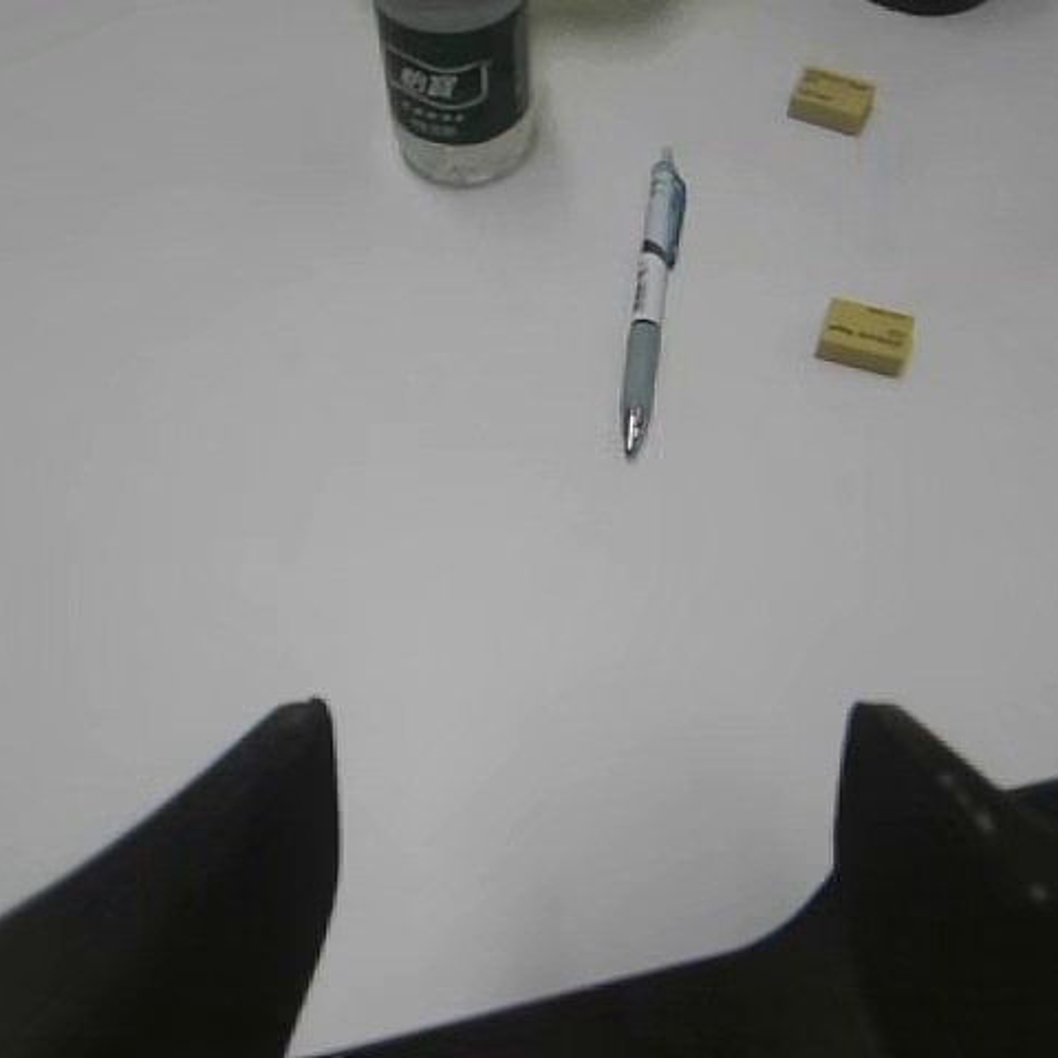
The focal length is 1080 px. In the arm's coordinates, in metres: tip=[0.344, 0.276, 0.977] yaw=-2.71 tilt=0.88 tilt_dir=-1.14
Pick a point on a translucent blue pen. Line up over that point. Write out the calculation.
Translucent blue pen: at (671, 192)
Going straight down, the gripper lands at: (572, 989)
Error right in the picture ~ 0.040 m
Error up in the picture ~ 0.294 m
Picture right, in the arm's axes = (cos(yaw), sin(yaw)) = (cos(-2.71), sin(-2.71)) = (-0.908, -0.418)
Picture up, in the arm's axes = (-sin(yaw), cos(yaw)) = (0.418, -0.908)
Move = error right * picture right + error up * picture up = 0.040 * (-0.908, -0.418) + 0.294 * (0.418, -0.908) = (0.087, -0.284) m
New position = tip + move = (0.344, 0.276) + (0.087, -0.284) = (0.431, -0.008) m
Length of the move = sqrt(0.087**2 + (-0.284)**2) = 0.297 m
Lined up before moving (within 0.02 m)? 0.297 >= 0.02, so no
